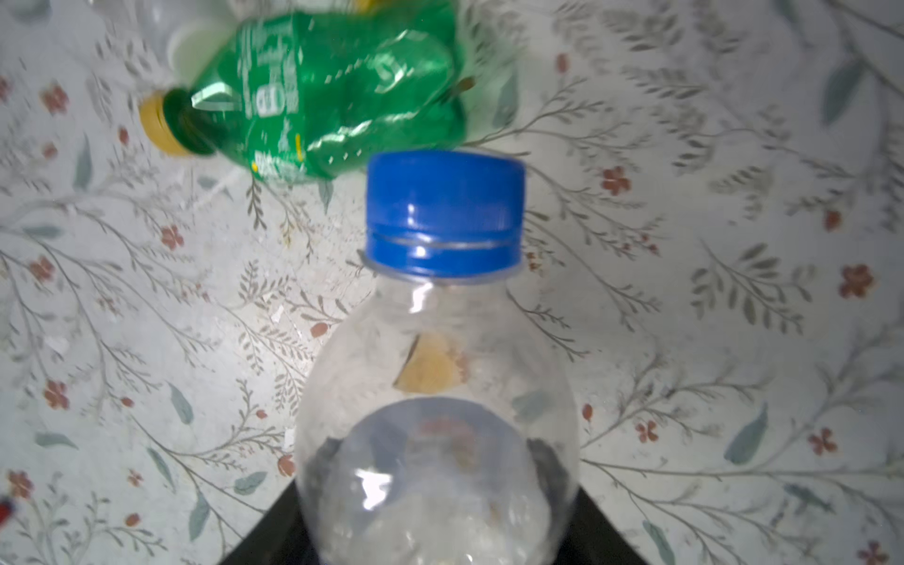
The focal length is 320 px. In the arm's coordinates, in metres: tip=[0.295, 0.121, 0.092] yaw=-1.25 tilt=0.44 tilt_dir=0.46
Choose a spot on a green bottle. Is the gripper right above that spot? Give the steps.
Green bottle: pixel (318, 91)
Where the gripper would land: (443, 367)
Offset right in the image ≈ -0.050 m
Offset up in the image ≈ 0.123 m
Image right, in the arm's axes = (cos(yaw), sin(yaw)) = (cos(-1.25), sin(-1.25)) = (0.315, -0.949)
Image up, in the arm's axes = (-sin(yaw), cos(yaw)) = (0.949, 0.315)
Move = offset right · image right + offset up · image up = -0.050 · (0.315, -0.949) + 0.123 · (0.949, 0.315) = (0.101, 0.086) m
New position = tip + move = (0.295, 0.121) + (0.101, 0.086) = (0.396, 0.207) m
Distance to move = √(0.101² + 0.086²) = 0.133 m
Lined up (within 0.02 m)? 0.133 ≥ 0.02, so no
